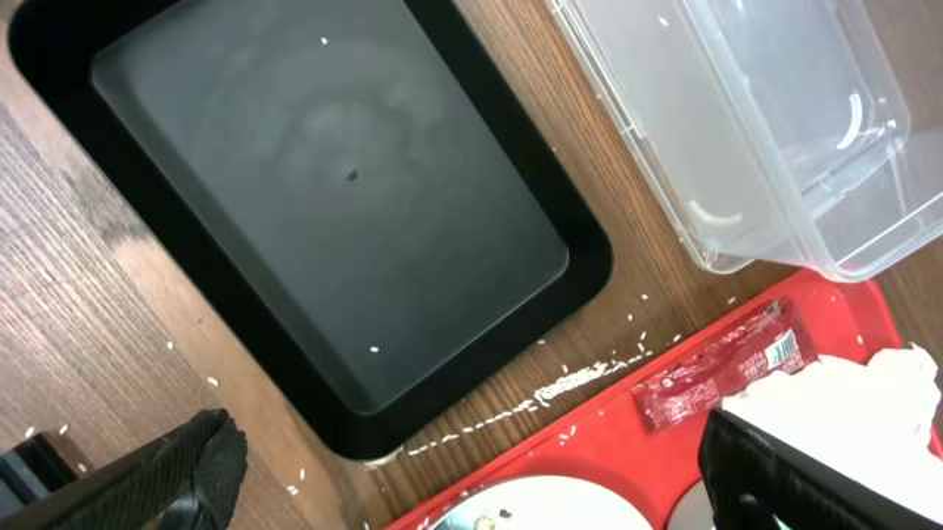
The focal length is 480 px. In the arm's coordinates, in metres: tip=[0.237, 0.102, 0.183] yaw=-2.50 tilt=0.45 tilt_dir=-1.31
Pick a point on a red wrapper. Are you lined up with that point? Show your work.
Red wrapper: at (763, 345)
Going straight down, the gripper lands at: (413, 308)
Gap right in the image ≈ 0.233 m
Gap up in the image ≈ -0.027 m
Image right, in the arm's axes = (cos(yaw), sin(yaw)) = (cos(-2.50), sin(-2.50)) = (-0.801, -0.598)
Image up, in the arm's axes = (-sin(yaw), cos(yaw)) = (0.598, -0.801)
Move = gap right × image right + gap up × image up = 0.233 × (-0.801, -0.598) + (-0.027) × (0.598, -0.801) = (-0.203, -0.118) m
New position = tip + move = (0.237, 0.102) + (-0.203, -0.118) = (0.034, -0.016) m
Length of the move = √((-0.203)² + (-0.118)²) = 0.235 m
Lined up (within 0.02 m)? 0.235 ≥ 0.02, so no
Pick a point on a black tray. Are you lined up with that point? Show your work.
Black tray: at (457, 256)
Going straight down, the gripper lands at: (413, 308)
Gap right in the image ≈ 0.026 m
Gap up in the image ≈ 0.032 m
Image right, in the arm's axes = (cos(yaw), sin(yaw)) = (cos(-2.50), sin(-2.50)) = (-0.801, -0.598)
Image up, in the arm's axes = (-sin(yaw), cos(yaw)) = (0.598, -0.801)
Move = gap right × image right + gap up × image up = 0.026 × (-0.801, -0.598) + 0.032 × (0.598, -0.801) = (-0.002, -0.041) m
New position = tip + move = (0.237, 0.102) + (-0.002, -0.041) = (0.235, 0.061) m
Length of the move = √((-0.002)² + (-0.041)²) = 0.041 m
Lined up (within 0.02 m)? 0.041 ≥ 0.02, so no
